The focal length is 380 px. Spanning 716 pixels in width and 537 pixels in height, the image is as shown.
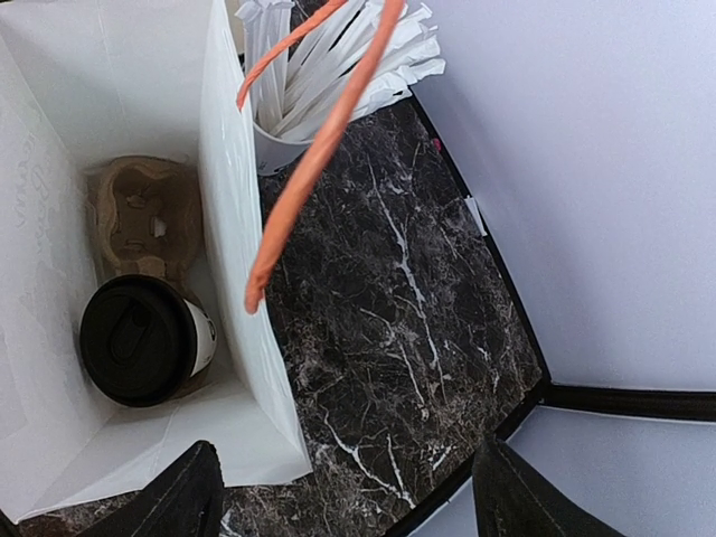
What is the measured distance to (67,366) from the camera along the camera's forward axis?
18.9cm

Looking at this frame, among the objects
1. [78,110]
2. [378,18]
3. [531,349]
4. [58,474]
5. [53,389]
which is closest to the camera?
[58,474]

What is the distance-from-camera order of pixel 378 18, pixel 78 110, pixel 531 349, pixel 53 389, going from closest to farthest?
pixel 53 389 < pixel 78 110 < pixel 378 18 < pixel 531 349

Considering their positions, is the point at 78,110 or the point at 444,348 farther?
the point at 444,348

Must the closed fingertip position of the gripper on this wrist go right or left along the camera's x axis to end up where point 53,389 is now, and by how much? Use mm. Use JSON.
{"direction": "left", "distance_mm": 161}

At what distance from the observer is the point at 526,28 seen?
0.353 meters

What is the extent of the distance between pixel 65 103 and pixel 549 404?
0.741 metres

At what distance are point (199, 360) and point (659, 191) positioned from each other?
0.477 meters

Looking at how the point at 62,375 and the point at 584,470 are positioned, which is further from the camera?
the point at 584,470

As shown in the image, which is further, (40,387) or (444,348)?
(444,348)

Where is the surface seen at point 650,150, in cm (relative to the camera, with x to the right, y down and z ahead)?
(32.5, -12.7, 30.8)

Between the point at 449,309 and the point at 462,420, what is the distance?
15.2cm

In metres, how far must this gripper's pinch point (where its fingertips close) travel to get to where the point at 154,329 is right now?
0.176

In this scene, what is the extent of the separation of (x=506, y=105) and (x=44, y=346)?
1.717 ft

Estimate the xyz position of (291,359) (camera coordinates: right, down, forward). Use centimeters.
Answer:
(-5.9, 9.5, 39.4)

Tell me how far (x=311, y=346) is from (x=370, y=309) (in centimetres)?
8.3

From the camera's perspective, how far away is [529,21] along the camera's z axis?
0.344 metres

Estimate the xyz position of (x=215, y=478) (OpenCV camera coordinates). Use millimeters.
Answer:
(-36, 57, 89)

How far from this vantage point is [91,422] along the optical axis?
0.195 m

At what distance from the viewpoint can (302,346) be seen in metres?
0.401

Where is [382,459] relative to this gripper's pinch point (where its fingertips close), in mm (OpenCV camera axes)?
(41, 174, 324)

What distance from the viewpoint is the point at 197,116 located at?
0.836 feet

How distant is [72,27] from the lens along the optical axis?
0.405ft

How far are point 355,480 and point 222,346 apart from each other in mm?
219

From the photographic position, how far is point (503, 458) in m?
0.080

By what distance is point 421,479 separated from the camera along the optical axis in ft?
1.426

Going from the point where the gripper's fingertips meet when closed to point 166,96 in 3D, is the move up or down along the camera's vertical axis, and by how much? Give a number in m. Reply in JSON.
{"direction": "up", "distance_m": 0.166}
